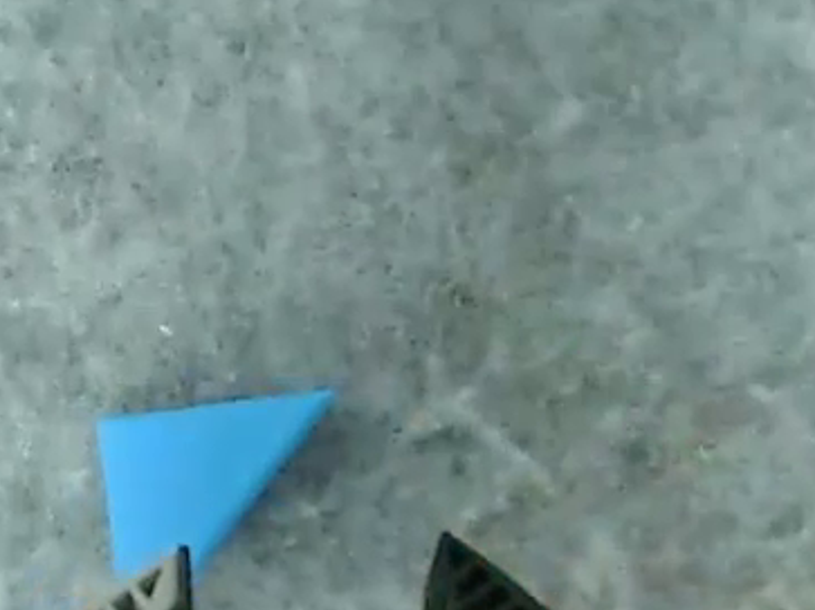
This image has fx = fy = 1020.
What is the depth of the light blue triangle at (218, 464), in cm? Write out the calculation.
Real size ≈ 1.8 cm
Edge pixels: (211, 404), (228, 533)
Apparent size = √((228 − 211)² + (533 − 404)²) = 130 px
Depth = focal length × real size ÷ apparent size = 1020 × 1.8 ÷ 130 = 14.1 cm
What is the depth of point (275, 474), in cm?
15.0
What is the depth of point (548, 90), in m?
0.150
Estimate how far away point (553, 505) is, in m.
0.153
